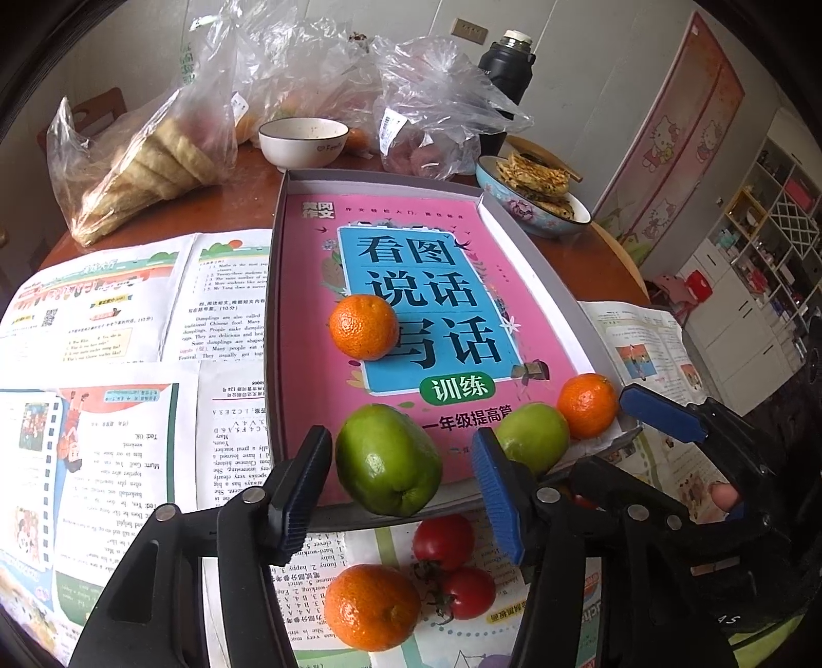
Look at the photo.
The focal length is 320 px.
Query: how wide the green fruit at pixel [389, 465] is (centimetres)? Leave out the unit.
Result: 4.2
Query: Not the pixel distance, the real one: how far is the orange at pixel [363, 326] from the green fruit at pixel [389, 465] (centimetres)? Leave out the unit.
Result: 8.5
Query: From this photo, how wide is the orange at pixel [363, 326] (centimetres)? Leave out the unit.
Result: 3.9
Query: Which is further off, the green fruit at pixel [389, 465] or the orange at pixel [363, 326]?
Result: orange
